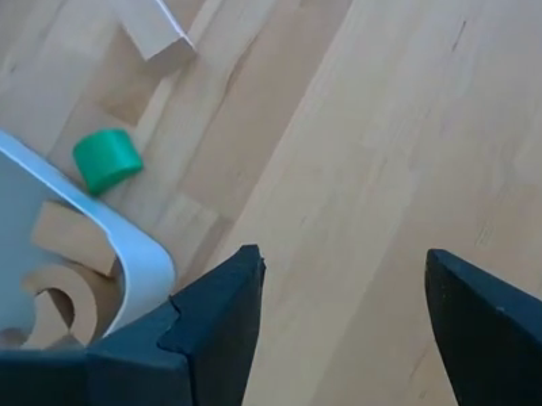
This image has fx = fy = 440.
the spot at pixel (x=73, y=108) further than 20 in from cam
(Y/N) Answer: N.
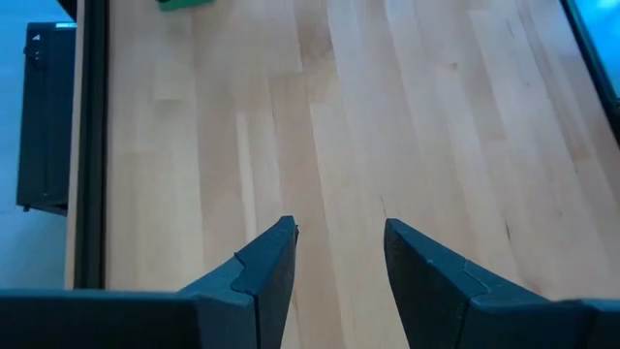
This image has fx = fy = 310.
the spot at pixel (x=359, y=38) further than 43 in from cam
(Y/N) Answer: N.
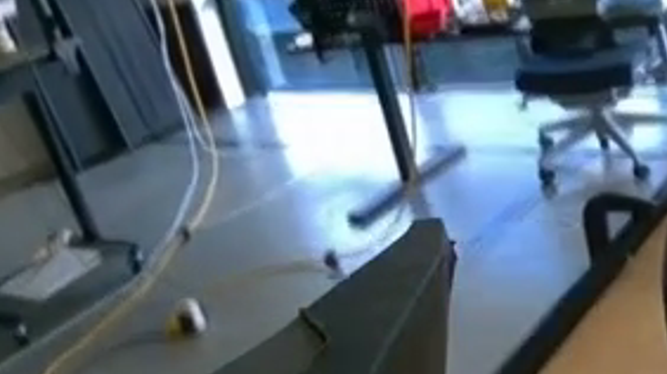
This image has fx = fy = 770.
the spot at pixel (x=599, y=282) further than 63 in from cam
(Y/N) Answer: N.
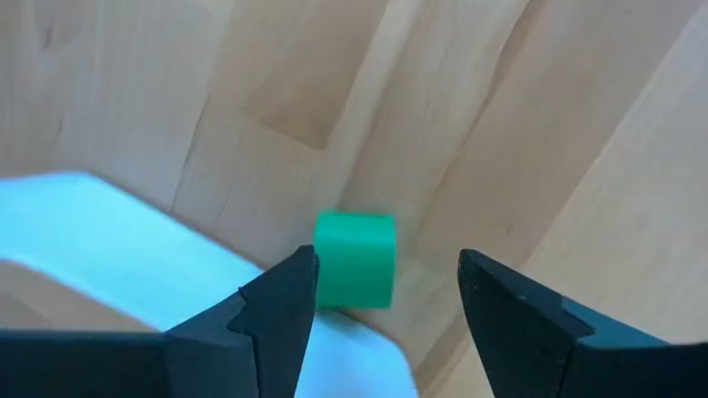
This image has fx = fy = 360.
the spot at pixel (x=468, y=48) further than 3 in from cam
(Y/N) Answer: Y.
